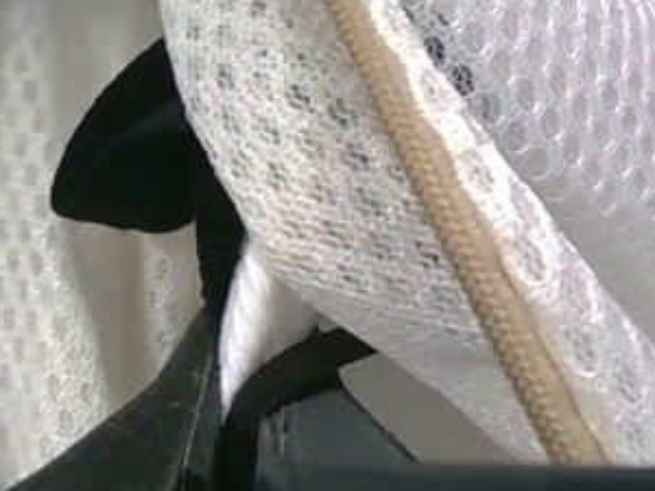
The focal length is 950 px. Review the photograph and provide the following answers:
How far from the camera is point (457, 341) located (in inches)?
3.95

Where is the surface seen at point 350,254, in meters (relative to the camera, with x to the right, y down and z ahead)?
(0.002, 0.001, 0.102)

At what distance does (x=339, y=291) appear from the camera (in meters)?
0.104

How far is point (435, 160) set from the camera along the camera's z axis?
0.310 ft

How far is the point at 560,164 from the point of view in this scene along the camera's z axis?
0.390 feet

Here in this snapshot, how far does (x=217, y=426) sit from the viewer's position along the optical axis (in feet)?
0.318

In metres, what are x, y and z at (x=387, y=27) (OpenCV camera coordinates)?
(0.006, -0.023, 0.099)

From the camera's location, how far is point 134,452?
89mm

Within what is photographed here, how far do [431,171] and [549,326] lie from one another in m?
0.019

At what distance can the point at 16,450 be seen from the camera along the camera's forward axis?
5.74 inches

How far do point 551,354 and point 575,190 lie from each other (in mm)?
34

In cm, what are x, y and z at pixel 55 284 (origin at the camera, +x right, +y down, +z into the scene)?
(-4.2, 0.6, 14.4)

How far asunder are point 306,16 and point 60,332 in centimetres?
6.8

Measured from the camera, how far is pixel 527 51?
119mm

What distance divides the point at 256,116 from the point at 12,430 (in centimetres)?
7.2

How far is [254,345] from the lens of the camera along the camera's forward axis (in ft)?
0.362
